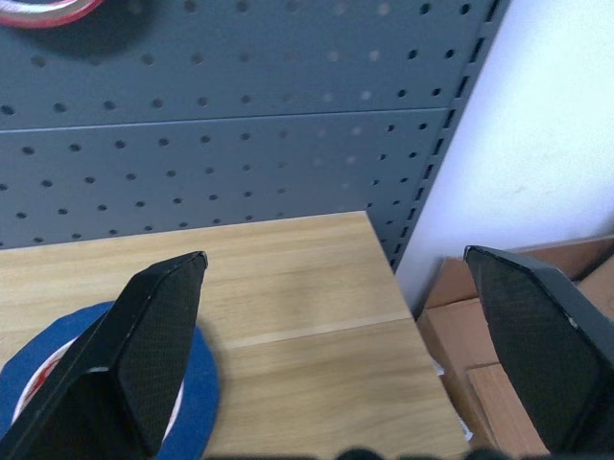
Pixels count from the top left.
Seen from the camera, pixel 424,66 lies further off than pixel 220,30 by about 1.6 inches.
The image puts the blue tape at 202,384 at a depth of 8.0 inches.
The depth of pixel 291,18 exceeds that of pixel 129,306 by 4.6 inches.
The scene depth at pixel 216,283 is 10.0 inches.
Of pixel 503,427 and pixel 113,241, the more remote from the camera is pixel 503,427.
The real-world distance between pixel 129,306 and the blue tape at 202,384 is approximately 5.9 inches.
